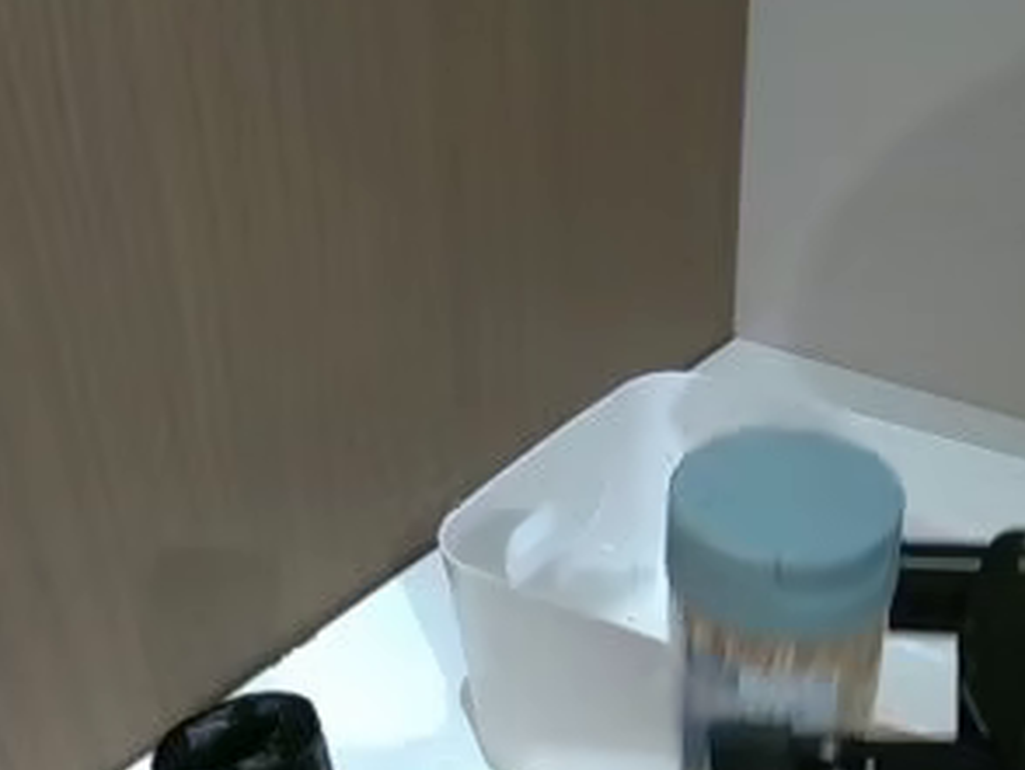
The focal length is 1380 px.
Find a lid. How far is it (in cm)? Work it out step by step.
Position in the image: (779, 513)
Edges: (667, 521), (896, 542)
Size in the image = sqrt((896 - 667)^2 + (542 - 521)^2) = 230 px
Physical size: about 4.6 cm
Depth = focal length * physical size / size in the image = 1380 * 4.6 / 230 = 27.6 cm
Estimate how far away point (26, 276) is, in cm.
49.2
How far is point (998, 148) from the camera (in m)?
0.822
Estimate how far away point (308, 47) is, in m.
0.575
